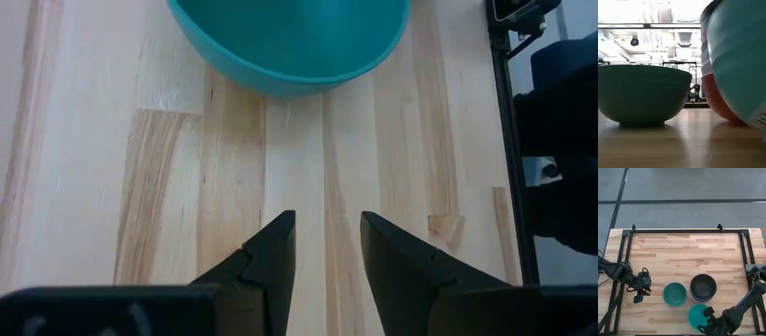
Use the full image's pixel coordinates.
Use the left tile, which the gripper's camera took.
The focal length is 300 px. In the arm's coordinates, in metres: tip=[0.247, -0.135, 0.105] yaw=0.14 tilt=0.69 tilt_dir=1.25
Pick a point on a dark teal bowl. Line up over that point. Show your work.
Dark teal bowl: pixel (291, 42)
Spot straight below the gripper: (264, 236)
Error right in the image ~ 0.012 m
Error up in the image ~ 0.144 m
Image right, in the arm's axes = (cos(yaw), sin(yaw)) = (cos(0.14), sin(0.14)) = (0.990, 0.140)
Image up, in the arm's axes = (-sin(yaw), cos(yaw)) = (-0.140, 0.990)
Move = error right * image right + error up * image up = 0.012 * (0.990, 0.140) + 0.144 * (-0.140, 0.990) = (-0.008, 0.144) m
New position = tip + move = (0.247, -0.135) + (-0.008, 0.144) = (0.239, 0.009) m
Distance to move = sqrt((-0.008)**2 + 0.144**2) = 0.144 m
Already lined up (within 0.02 m)? 0.144 >= 0.02, so no
